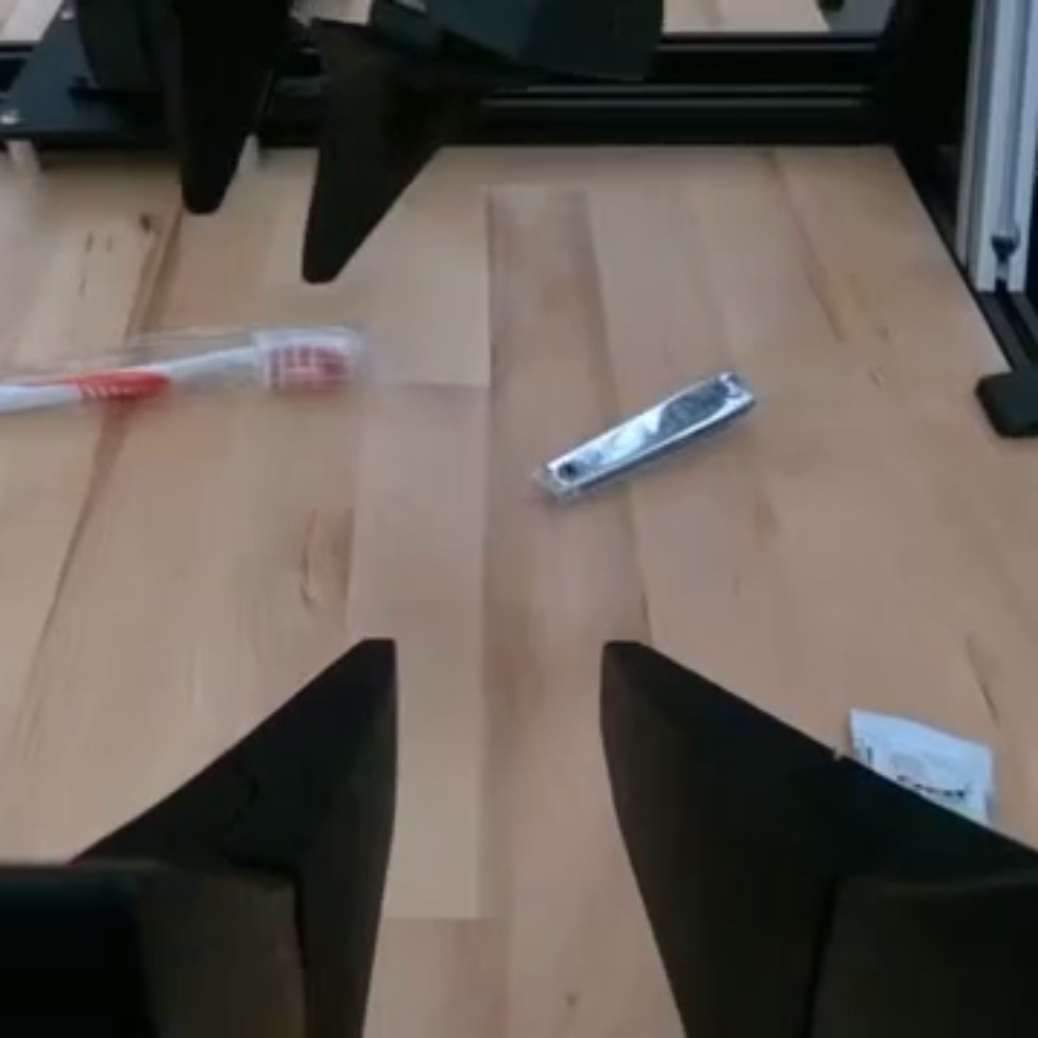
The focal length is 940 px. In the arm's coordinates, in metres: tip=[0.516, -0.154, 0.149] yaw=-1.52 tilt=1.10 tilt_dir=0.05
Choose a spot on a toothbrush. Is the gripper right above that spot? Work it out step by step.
Toothbrush: pixel (292, 361)
Going straight down, the gripper lands at: (464, 1034)
Gap right in the picture ≈ -0.059 m
Gap up in the picture ≈ 0.221 m
Picture right, in the arm's axes = (cos(yaw), sin(yaw)) = (cos(-1.52), sin(-1.52)) = (0.051, -0.999)
Picture up, in the arm's axes = (-sin(yaw), cos(yaw)) = (0.999, 0.051)
Move = gap right · picture right + gap up · picture up = -0.059 · (0.051, -0.999) + 0.221 · (0.999, 0.051) = (0.218, 0.070) m
New position = tip + move = (0.516, -0.154) + (0.218, 0.070) = (0.734, -0.084) m
Length of the move = √(0.218² + 0.070²) = 0.229 m
Lined up (within 0.02 m)? 0.229 ≥ 0.02, so no
